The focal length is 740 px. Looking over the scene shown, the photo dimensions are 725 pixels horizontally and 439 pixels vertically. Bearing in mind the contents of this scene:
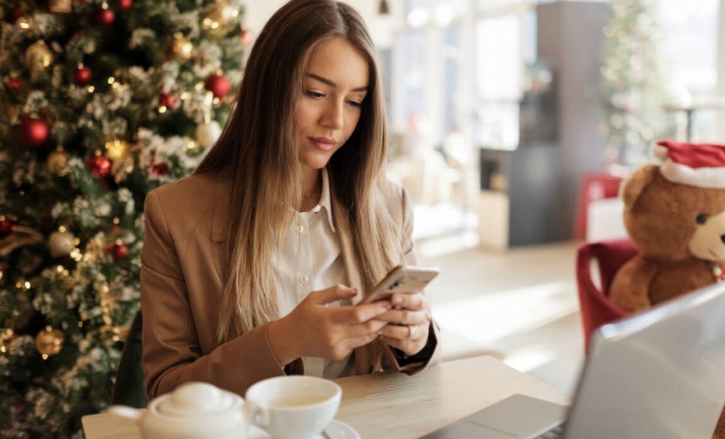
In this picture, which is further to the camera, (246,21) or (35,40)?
(246,21)

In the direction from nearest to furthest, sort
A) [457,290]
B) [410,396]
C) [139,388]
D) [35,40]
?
[410,396], [139,388], [35,40], [457,290]

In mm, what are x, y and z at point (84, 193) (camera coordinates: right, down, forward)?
(-939, -88, 2491)

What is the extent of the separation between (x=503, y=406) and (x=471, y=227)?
6.68 metres

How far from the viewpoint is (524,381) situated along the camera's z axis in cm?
130

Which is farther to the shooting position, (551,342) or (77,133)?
(551,342)

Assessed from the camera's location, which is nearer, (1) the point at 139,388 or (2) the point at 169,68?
(1) the point at 139,388

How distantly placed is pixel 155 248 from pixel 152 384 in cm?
26

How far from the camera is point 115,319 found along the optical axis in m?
2.59

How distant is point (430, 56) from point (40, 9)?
8413mm

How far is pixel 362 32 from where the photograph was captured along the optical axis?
1449 mm

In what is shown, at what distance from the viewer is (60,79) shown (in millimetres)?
2507

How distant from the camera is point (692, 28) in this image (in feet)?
19.4

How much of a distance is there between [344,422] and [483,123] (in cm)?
825

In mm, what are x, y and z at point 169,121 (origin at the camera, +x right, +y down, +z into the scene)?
(-694, -355, 2662)

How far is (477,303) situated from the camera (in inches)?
189

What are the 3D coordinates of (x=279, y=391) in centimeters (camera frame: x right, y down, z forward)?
(-11, 22, 94)

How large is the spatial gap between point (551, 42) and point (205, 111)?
503 centimetres

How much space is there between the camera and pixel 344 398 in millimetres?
1205

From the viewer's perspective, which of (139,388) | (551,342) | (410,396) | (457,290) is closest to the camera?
(410,396)

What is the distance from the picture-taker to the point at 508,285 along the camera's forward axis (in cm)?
527

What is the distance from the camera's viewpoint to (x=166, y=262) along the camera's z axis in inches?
54.4

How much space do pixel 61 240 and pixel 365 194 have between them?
4.57 ft
